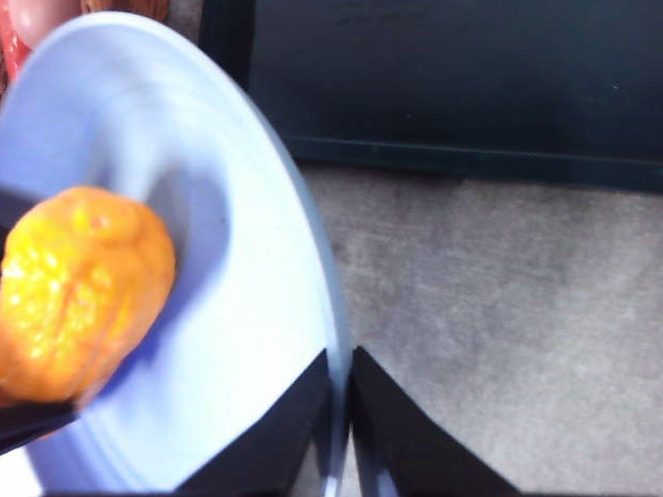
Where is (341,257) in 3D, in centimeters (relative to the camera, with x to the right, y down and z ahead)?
(0.5, 0.4, 23.1)

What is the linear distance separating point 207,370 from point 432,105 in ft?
0.455

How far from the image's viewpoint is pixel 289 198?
0.099m

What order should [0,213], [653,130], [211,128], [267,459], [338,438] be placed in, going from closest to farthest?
[267,459] < [338,438] < [211,128] < [653,130] < [0,213]

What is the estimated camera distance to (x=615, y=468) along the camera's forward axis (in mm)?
163

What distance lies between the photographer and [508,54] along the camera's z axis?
7.26 inches

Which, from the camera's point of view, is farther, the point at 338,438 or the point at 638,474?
the point at 638,474

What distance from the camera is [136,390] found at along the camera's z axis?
0.165 metres

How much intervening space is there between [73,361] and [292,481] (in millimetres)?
95

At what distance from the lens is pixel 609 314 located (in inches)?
6.51

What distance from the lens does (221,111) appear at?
0.129 meters

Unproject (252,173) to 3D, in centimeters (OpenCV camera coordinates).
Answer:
(-2.1, -2.0, 13.0)

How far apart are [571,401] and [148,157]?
0.170 m

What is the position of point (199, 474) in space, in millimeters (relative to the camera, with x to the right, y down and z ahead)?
(-19, 33, 70)

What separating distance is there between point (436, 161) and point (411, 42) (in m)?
0.056

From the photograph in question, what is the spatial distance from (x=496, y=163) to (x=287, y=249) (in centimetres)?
10.0

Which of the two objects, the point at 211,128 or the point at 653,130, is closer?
the point at 211,128

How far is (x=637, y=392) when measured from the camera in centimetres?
16.0

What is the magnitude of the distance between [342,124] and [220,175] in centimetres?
10.5

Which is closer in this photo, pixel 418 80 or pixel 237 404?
pixel 237 404

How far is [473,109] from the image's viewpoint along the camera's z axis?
192 millimetres

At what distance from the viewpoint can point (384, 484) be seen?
0.249 feet

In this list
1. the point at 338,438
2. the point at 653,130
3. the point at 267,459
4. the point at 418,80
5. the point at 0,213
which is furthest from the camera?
the point at 418,80
